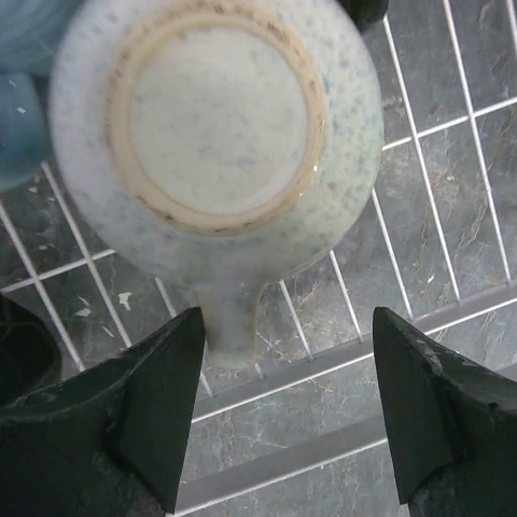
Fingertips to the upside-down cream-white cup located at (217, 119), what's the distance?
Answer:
7.5cm
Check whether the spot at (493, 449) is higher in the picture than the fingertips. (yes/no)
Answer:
No
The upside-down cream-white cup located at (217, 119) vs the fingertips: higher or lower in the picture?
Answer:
Higher
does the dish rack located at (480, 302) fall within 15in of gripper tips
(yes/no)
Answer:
Yes
